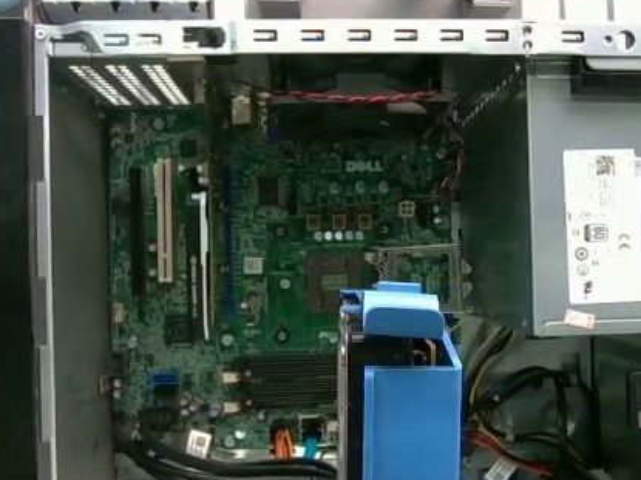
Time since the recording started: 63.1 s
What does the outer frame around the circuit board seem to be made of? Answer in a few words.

Grey metal

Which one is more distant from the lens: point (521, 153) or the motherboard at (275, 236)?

The motherboard at (275, 236)

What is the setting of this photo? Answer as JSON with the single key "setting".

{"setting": "inside an open desktop computer case"}

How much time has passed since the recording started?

63.1 seconds have passed since the recording started.

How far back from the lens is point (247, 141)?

~44.3 cm

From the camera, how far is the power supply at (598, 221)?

~30.2 cm

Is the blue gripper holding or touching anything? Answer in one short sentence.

No held object can be made out at the blue part near the bottom of the photo.

